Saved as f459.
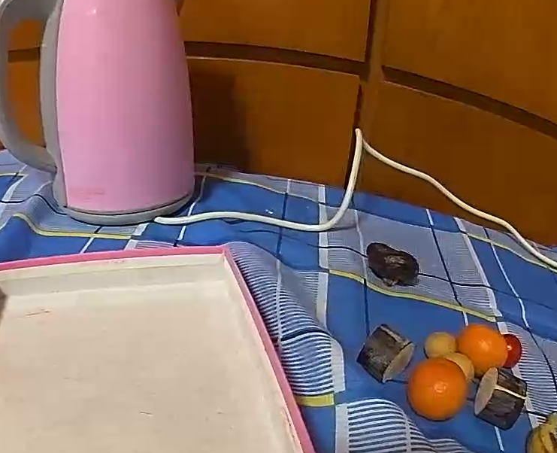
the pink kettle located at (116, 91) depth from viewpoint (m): 0.37
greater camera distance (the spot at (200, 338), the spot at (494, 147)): spot at (494, 147)
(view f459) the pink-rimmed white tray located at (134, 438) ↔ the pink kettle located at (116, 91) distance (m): 0.29
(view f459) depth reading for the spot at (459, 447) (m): 0.24
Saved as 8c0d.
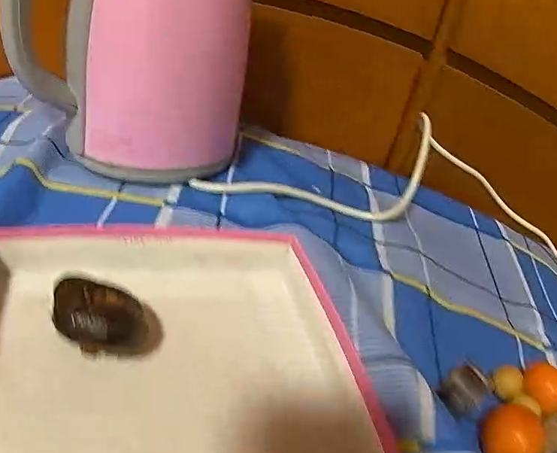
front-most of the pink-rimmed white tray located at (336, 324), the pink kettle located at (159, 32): pink-rimmed white tray
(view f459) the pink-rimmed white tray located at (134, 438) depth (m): 0.21
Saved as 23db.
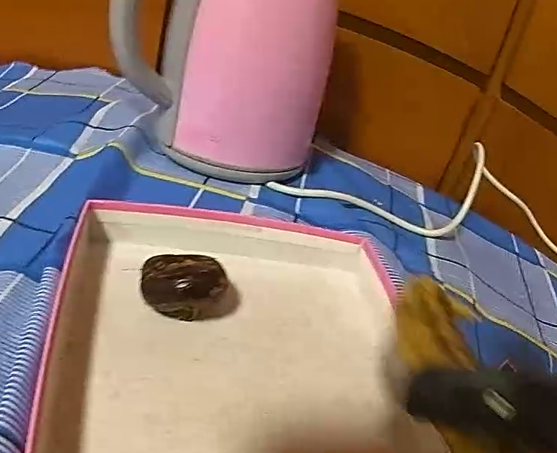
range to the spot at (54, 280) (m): 0.22
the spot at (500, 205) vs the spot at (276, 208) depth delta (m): 0.18
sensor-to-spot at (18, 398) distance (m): 0.15
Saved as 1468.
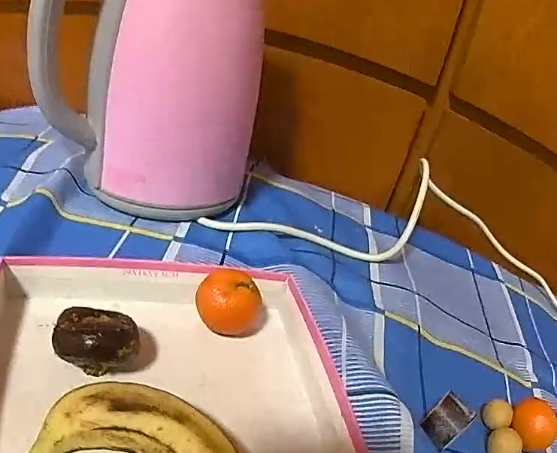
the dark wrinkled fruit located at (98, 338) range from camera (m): 0.20
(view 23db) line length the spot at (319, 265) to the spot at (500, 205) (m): 0.36
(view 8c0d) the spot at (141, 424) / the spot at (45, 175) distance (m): 0.23
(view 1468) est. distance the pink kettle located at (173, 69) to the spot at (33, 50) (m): 0.10
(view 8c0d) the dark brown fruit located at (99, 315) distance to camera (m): 0.19
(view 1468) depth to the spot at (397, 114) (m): 0.52
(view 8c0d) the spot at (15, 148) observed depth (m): 0.34
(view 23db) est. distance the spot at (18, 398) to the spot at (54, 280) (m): 0.08
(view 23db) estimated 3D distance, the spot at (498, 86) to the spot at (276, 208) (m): 0.34
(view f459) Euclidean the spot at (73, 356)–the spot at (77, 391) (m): 0.03
